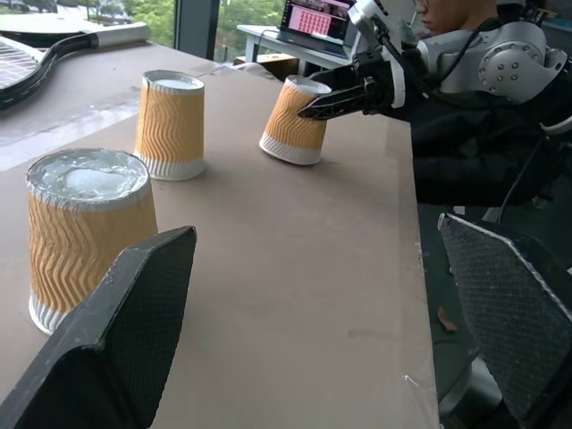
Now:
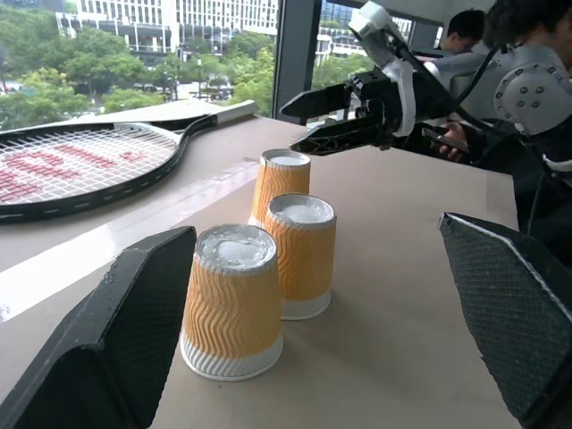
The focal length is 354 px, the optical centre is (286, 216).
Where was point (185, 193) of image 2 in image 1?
[49, 122]
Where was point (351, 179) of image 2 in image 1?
[255, 117]
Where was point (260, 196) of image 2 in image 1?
[144, 125]
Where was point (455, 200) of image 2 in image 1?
[356, 145]
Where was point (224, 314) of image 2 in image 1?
[78, 261]
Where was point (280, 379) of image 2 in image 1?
hidden
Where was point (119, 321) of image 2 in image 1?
on the gripper
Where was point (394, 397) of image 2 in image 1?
[289, 341]
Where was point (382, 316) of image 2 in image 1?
[281, 259]
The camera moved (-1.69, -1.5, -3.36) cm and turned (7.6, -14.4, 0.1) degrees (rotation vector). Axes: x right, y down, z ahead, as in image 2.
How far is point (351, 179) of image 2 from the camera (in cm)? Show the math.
Same point in image 1: (255, 117)
Lens distortion: small
With the camera's turn undone = (255, 117) rotated by (-7.6, 14.4, -0.1) degrees = (344, 166)
Shift in y = 166 - 179 = -13 px
Pixels from centre = 166 - 216 = -50 px
Depth = (focal length × move down - pixels from centre × move ahead) / shift = (354 × (-1.5) - (-50) × (-3.36)) / (-13) = (-531 - 168) / (-13) = -699 / (-13) = 53.8 cm
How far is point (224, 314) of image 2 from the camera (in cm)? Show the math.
Same point in image 1: (78, 261)
Lens distortion: small
With the camera's turn undone = (78, 261) rotated by (-7.6, 14.4, -0.1) degrees = (181, 303)
Shift in x = 181 - 224 = -43 px
Pixels from centre = 181 - 286 = -105 px
Depth = (focal length × move right - pixels from centre × move ahead) / shift = (354 × (-1.69) - (-105) × (-3.36)) / (-43) = (-598.26 - 352.8) / (-43) = -951.06 / (-43) = 22.1 cm
